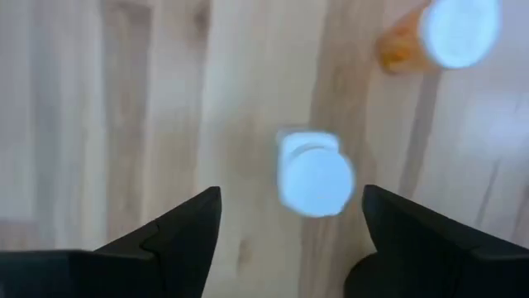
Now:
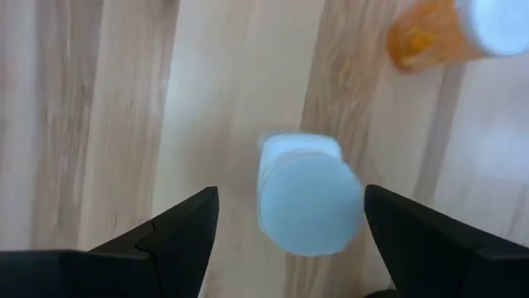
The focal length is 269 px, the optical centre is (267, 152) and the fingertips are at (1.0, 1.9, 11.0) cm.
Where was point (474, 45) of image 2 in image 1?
[433, 62]
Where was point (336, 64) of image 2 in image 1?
[336, 69]
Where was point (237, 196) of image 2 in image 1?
[262, 183]
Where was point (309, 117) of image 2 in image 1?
[315, 116]
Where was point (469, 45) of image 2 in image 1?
[429, 62]
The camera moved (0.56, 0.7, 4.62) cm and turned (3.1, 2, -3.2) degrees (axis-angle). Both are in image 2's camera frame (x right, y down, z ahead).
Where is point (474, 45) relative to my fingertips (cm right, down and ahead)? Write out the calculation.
In image 1: (433, 62)
Lens distortion: small
Without the rotation = (433, 62) rotated by (-3.1, -2, 3.2) degrees = (422, 88)
Disparity in x = 422 - 474 = -52 px
Pixels from centre = 422 - 267 = 155 px
Depth = (focal length * move right - pixels from centre * move ahead) / disparity = (269 * 0.56 - 155 * 4.62) / (-52) = (150.64 - 716.1) / (-52) = -565.46 / (-52) = 10.9 cm
Right of the camera: about 8.6 cm
Down from the camera: about -4.4 cm
Offset = (right, down, depth) - fingertips = (8.6, -4.4, 10.9) - (1.0, 1.9, 11.0) = (7.6, -6.3, -0.1) cm
Is that point where the fingertips would close? no
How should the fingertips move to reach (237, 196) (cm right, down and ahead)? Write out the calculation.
In image 1: (262, 183)
Lens distortion: small, but the shift is too small to rely on once the turn is undone
Depth: about 18.1 cm
Right of the camera = (x - centre x) * depth / focal length = (237 - 267) * 18.1 / 269 = -2.0 cm
Down from the camera = (y - centre y) * depth / focal length = (196 - 152) * 18.1 / 269 = 3.0 cm
Offset = (right, down, depth) - fingertips = (-2.0, 3.0, 18.1) - (1.0, 1.9, 11.0) = (-3.0, 1.1, 7.1) cm
Is that point where the fingertips would close? no
